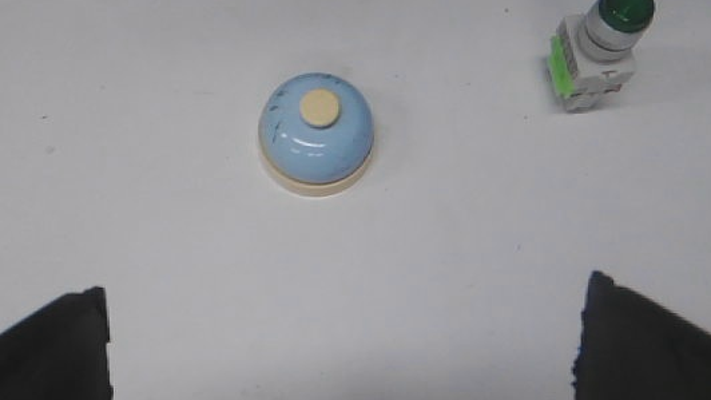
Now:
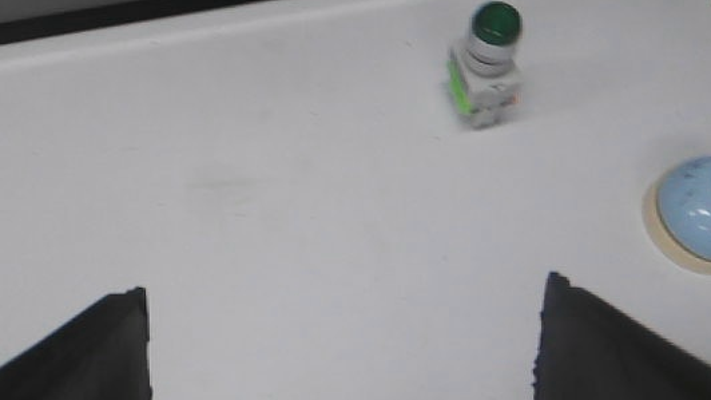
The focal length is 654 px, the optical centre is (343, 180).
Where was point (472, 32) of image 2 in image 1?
[597, 13]
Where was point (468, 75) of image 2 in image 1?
[578, 57]
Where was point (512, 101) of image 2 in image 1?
[617, 88]
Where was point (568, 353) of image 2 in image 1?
on the gripper
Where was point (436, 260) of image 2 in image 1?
[515, 249]
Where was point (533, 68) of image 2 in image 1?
[640, 54]
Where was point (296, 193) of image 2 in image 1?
[374, 160]
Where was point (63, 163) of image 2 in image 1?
[137, 100]
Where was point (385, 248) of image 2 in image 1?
[463, 230]
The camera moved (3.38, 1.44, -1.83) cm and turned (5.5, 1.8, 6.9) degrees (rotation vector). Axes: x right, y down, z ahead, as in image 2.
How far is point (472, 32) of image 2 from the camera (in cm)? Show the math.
Match in image 1: (597, 13)
Lens distortion: small
Without the rotation = (597, 13) rotated by (-5.5, -1.8, -6.9) degrees = (551, 53)
Disparity in x = 551 - 472 = 79 px
Pixels from centre = 551 - 343 = 208 px
Depth = (focal length * move right - pixels from centre * move ahead) / disparity = (654 * 3.38 - 208 * (-1.83)) / 79 = (2210.52 - (-380.64)) / 79 = 2591.16 / 79 = 32.8 cm
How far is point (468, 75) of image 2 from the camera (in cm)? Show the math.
Match in image 1: (578, 57)
Lens distortion: small
Without the rotation = (578, 57) rotated by (-5.5, -1.8, -6.9) degrees = (539, 97)
Disparity in x = 539 - 468 = 71 px
Pixels from centre = 539 - 343 = 196 px
Depth = (focal length * move right - pixels from centre * move ahead) / disparity = (654 * 3.38 - 196 * (-1.83)) / 71 = (2210.52 - (-358.68)) / 71 = 2569.2 / 71 = 36.2 cm
